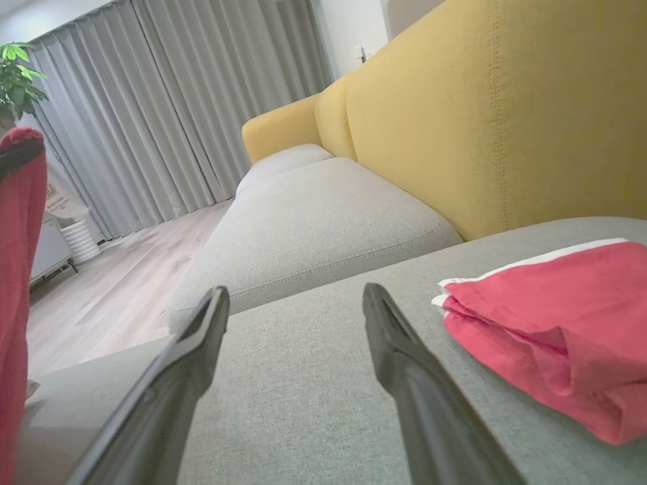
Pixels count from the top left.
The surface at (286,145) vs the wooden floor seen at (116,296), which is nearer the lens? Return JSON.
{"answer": "wooden floor seen at (116,296)"}
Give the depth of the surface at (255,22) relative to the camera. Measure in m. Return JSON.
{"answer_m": 3.17}
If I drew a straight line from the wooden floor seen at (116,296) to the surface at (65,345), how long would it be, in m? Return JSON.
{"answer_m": 0.43}
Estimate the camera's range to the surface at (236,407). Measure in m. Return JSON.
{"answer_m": 0.24}
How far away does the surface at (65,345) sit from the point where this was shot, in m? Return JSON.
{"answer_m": 1.37}
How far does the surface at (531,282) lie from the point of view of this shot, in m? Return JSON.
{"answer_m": 0.25}
